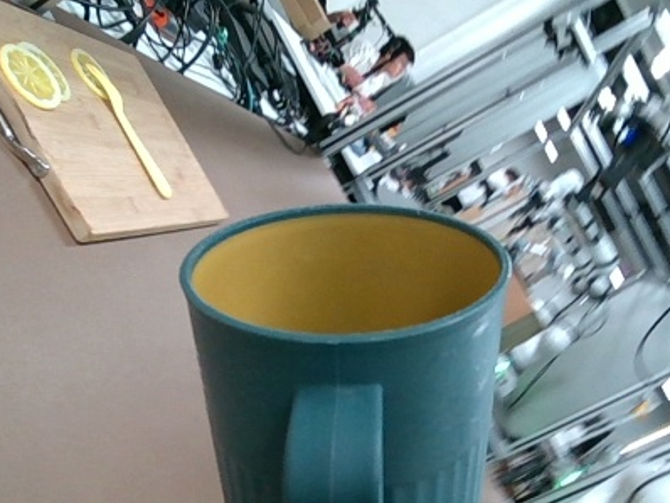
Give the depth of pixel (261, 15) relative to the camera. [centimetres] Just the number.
162.3

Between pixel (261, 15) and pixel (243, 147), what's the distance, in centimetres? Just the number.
57.4

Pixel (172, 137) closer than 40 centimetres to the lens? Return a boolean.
false

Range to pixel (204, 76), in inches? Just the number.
47.7

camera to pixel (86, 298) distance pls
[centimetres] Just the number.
54.0

